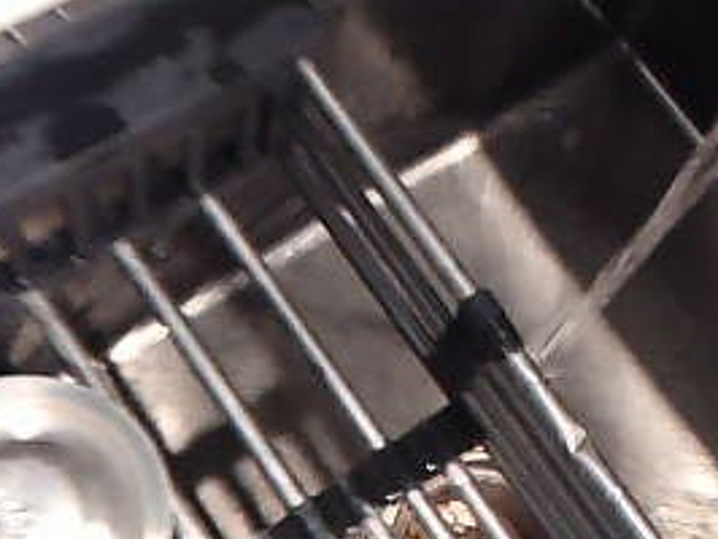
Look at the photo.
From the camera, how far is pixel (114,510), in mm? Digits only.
368
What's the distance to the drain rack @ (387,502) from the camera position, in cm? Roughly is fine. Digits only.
39
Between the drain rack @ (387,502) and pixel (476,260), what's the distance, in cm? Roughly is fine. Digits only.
20
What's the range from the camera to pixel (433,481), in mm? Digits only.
399
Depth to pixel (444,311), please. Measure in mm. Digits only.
368
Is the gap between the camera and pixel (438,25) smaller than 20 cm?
no
